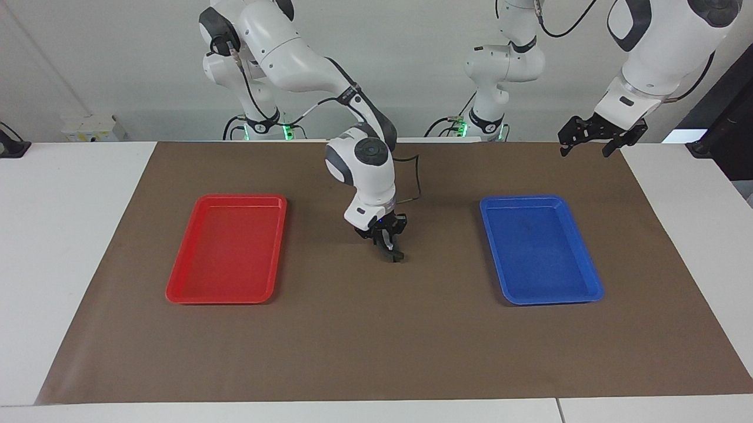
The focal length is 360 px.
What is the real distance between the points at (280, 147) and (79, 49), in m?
1.131
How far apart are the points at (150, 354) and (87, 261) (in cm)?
34.6
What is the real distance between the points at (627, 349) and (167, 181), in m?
1.344
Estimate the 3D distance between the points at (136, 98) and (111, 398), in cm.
151.3
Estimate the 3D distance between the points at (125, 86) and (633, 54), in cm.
201.7
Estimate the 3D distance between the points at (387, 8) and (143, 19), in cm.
100.4
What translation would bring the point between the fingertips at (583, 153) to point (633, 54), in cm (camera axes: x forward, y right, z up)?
-20.6, -3.8, 12.5
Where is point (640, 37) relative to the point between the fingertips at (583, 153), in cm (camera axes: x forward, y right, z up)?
-22.5, -4.1, 14.2
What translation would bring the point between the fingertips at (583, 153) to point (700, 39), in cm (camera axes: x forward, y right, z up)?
-29.2, -0.8, 10.7
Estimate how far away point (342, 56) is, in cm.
165.6
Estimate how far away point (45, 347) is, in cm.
83.3
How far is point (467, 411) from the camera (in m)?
0.774
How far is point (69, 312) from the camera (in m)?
0.880
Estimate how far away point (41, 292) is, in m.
0.905
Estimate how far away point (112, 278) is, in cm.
93.4
